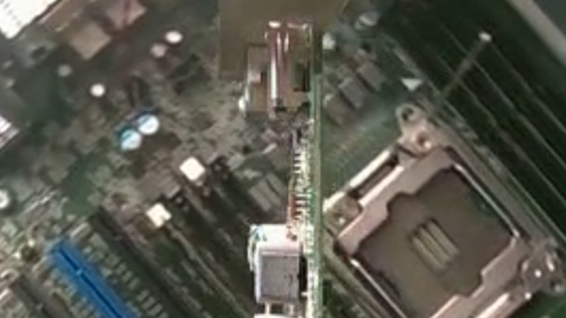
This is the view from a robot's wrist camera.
* **estimated width of the processor socket at (438, 237):** 0.083 m
